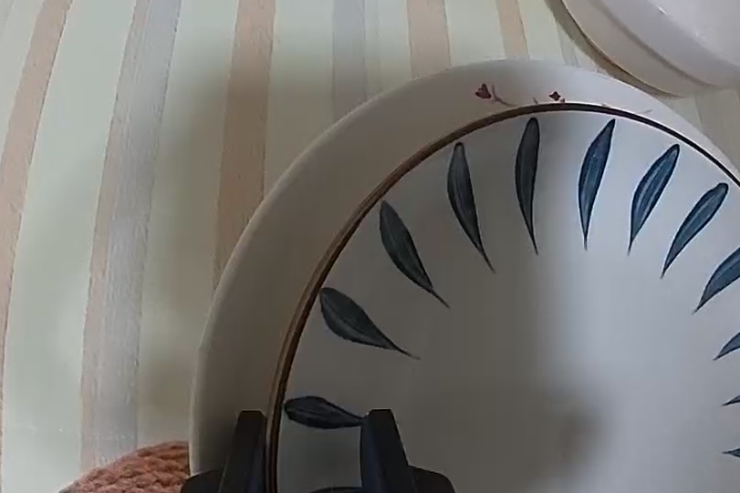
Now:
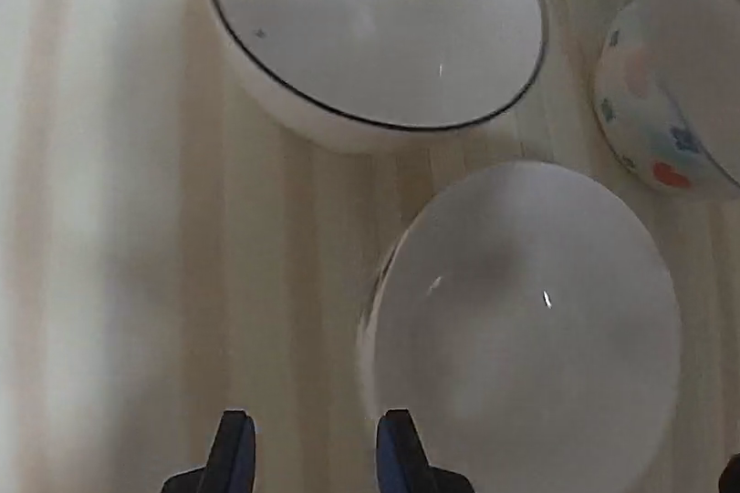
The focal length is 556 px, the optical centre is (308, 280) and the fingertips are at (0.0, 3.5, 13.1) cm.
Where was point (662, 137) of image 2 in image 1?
out of view
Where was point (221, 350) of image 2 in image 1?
[437, 3]
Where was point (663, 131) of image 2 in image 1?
out of view
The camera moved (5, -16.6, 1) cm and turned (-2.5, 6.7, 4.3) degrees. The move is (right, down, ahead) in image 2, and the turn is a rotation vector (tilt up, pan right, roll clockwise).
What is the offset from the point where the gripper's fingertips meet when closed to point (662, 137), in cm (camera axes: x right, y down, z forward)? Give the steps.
Same point in image 1: out of view, so can't triangulate
Depth ≈ 20.6 cm
Right of the camera ≈ 15.8 cm
Down from the camera ≈ -6.4 cm
From the fingertips = (right, down, depth) − fingertips = (15.8, -6.4, 20.6) − (0.0, 3.5, 13.1) = (15.8, -9.9, 7.5) cm
Between the fingers? no
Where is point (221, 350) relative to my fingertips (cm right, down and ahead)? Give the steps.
Same point in image 1: (437, 3)
Lens distortion: too large to triangulate
Depth ≈ 19.4 cm
Right of the camera = (x − centre x) × depth ÷ focal length = (221 − 308) × 19.4 ÷ 556 = -3.0 cm
Down from the camera = (y − centre y) × depth ÷ focal length = (350 − 280) × 19.4 ÷ 556 = 2.4 cm
From the fingertips = (right, down, depth) − fingertips = (-3.0, 2.4, 19.4) − (0.0, 3.5, 13.1) = (-3.0, -1.1, 6.3) cm
Between the fingers? no
